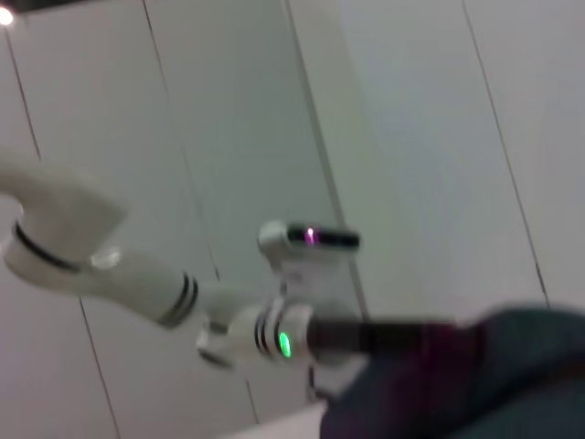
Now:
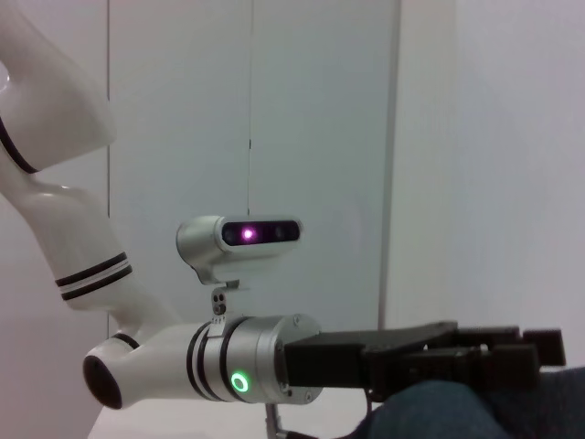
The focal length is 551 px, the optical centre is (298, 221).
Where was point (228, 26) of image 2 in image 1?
[149, 109]
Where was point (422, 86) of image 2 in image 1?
[341, 114]
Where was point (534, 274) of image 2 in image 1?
[483, 257]
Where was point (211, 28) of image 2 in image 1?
[134, 115]
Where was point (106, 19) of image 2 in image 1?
[33, 135]
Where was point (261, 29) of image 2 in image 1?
[181, 103]
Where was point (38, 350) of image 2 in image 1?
out of view
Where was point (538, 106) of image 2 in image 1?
[441, 113]
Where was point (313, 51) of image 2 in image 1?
[234, 109]
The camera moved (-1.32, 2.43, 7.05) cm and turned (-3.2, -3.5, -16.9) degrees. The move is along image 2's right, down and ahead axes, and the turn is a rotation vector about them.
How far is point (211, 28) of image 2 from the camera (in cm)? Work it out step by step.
Match in image 1: (134, 115)
Lens distortion: small
Corrected for the turn = (134, 115) rotated by (3.2, 3.5, 16.9) degrees = (210, 46)
Shift in y = 46 - 28 = 18 px
Pixels from centre = 46 - 221 = -175 px
Depth = (focal length · move down - pixels from centre · move ahead) / shift = (551 · 2.43 - (-175) · 7.05) / 18 = (1338.93 - (-1233.75)) / 18 = 2572.68 / 18 = 142.9 cm
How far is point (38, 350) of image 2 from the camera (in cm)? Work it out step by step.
Match in image 1: out of view, so can't triangulate
Estimated depth ≈ 151.1 cm
